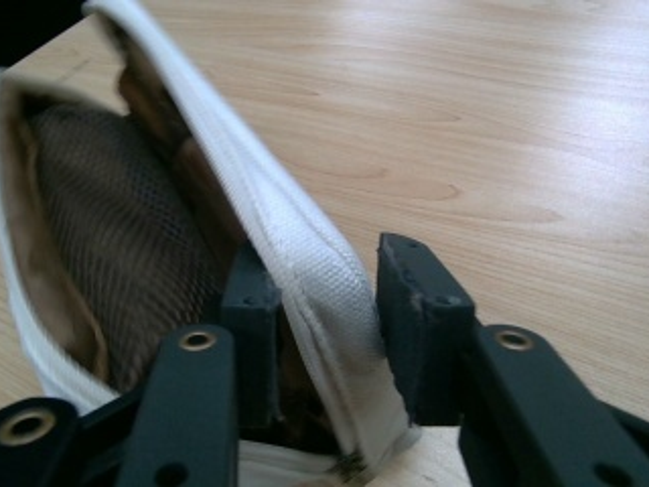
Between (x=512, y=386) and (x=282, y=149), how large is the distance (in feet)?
0.788

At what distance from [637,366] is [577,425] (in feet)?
0.516

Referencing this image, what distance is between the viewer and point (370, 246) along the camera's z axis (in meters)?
0.226

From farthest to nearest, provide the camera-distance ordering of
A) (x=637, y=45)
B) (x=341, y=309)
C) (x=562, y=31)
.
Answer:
(x=562, y=31), (x=637, y=45), (x=341, y=309)

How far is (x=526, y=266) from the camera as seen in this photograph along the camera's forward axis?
0.211 m

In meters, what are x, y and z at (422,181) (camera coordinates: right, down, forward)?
(0.055, -0.035, 0.252)

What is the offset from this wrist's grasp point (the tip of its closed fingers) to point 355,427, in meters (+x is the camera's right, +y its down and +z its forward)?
(0.006, 0.034, -0.016)

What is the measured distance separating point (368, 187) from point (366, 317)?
16.6cm

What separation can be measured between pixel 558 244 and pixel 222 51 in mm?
300

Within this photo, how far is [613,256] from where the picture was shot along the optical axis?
21.1cm

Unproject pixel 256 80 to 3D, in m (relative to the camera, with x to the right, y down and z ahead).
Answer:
(-0.053, -0.126, 0.336)

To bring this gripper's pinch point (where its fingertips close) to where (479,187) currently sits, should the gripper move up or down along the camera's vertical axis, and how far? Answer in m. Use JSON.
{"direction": "up", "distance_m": 0.037}

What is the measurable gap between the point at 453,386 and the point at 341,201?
7.04 inches

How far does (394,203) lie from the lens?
24.3 cm

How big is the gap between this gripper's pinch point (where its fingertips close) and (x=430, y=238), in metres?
0.126

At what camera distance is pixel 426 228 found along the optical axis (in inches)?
9.08

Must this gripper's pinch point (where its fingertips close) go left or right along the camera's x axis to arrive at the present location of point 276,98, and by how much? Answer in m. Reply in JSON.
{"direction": "left", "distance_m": 0.036}

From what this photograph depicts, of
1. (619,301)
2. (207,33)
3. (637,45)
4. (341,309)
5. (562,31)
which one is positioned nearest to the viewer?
(341,309)

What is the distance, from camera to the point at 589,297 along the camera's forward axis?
7.83 inches

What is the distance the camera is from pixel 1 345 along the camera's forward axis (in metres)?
0.207

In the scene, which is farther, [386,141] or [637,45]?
[637,45]

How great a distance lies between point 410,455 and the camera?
0.540 feet

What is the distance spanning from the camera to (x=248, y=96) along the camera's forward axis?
323 millimetres

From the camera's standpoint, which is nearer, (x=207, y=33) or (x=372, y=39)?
(x=372, y=39)

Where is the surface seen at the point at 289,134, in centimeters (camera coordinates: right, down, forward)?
(-2.4, -7.2, 29.0)
